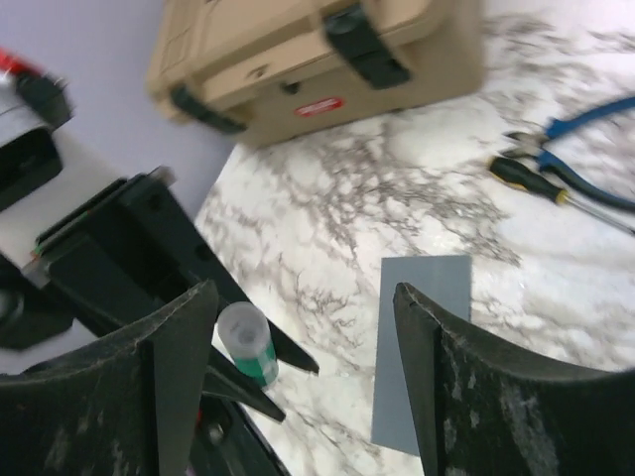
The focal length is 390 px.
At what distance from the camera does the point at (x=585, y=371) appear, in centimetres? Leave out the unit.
6.8
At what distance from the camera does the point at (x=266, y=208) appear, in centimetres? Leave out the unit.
65.6
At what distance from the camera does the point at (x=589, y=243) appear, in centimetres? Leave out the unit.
37.1
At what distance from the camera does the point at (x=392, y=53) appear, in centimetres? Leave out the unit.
37.9
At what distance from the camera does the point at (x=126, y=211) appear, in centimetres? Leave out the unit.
17.4
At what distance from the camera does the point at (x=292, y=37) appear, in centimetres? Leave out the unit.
41.1
